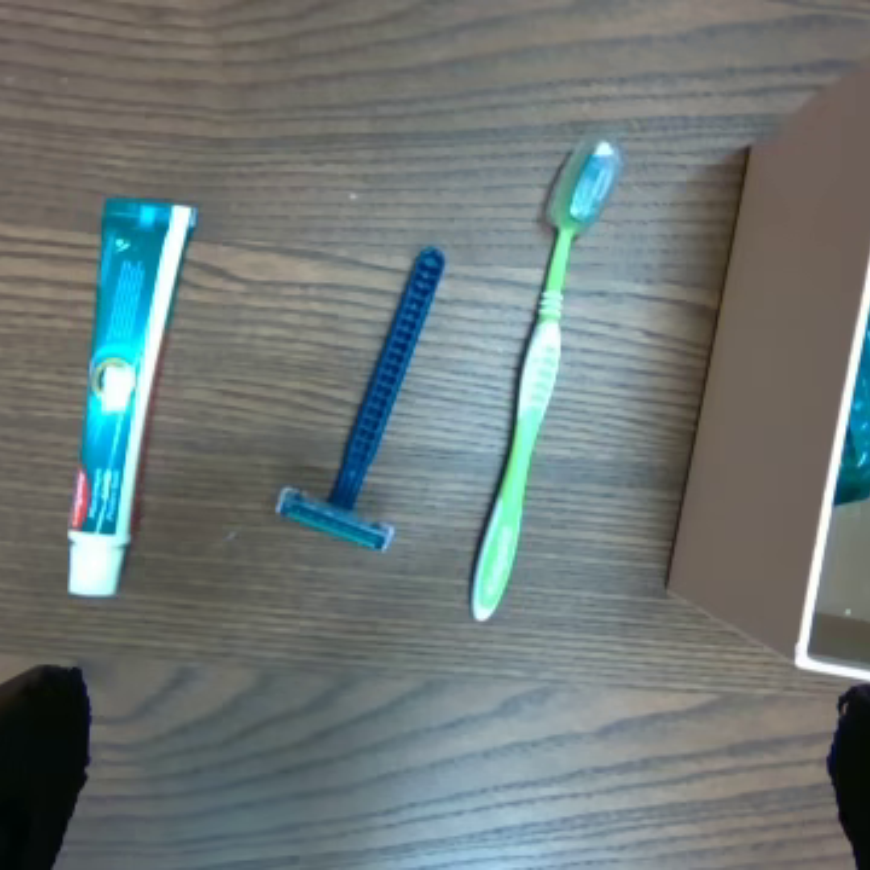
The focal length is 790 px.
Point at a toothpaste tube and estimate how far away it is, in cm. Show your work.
Location: (146, 228)
Edge pixels: (107, 595), (150, 204)
Span in the image = sqrt((150 - 107)^2 + (595 - 204)^2) = 393 px
Real span: about 14.3 cm
Distance from the camera = focal length * real span / span in the image = 790 * 14.3 / 393 = 28.7 cm
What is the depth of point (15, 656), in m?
0.291
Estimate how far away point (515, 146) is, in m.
0.308
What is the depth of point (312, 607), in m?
0.301
